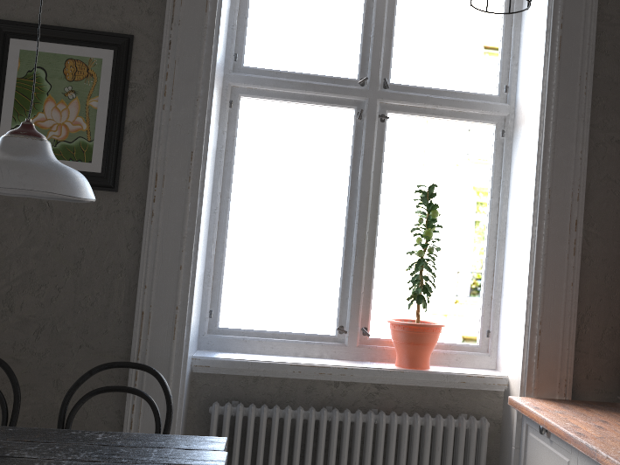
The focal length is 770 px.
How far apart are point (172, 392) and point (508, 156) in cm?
180

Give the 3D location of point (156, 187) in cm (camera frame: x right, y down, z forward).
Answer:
(-59, -17, 306)

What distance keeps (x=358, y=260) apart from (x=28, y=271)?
4.43ft

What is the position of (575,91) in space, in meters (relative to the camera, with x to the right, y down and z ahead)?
(1.11, -0.59, 3.15)

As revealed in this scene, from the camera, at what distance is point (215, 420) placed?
3191mm

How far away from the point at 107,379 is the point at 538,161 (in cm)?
193

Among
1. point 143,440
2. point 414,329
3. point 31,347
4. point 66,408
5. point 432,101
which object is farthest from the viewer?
point 432,101

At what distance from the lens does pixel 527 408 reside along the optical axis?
285 centimetres

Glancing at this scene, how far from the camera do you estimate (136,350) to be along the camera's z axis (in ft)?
9.99

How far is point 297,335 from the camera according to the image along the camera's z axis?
11.5 feet

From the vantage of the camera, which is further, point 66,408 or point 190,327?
point 190,327

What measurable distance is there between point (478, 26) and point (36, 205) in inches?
206

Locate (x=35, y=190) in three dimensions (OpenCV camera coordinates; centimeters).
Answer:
(-68, -10, 199)

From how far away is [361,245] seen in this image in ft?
11.5

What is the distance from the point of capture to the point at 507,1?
358 cm

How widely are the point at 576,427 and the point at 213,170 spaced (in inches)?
72.6

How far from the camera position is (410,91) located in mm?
3549

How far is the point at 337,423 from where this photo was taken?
10.5 ft

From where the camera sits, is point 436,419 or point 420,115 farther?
point 420,115

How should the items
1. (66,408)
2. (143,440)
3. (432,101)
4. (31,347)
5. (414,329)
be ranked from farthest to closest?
(432,101) → (414,329) → (31,347) → (66,408) → (143,440)

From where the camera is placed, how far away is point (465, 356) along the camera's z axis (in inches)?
138

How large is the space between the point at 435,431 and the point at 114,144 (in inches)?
69.3
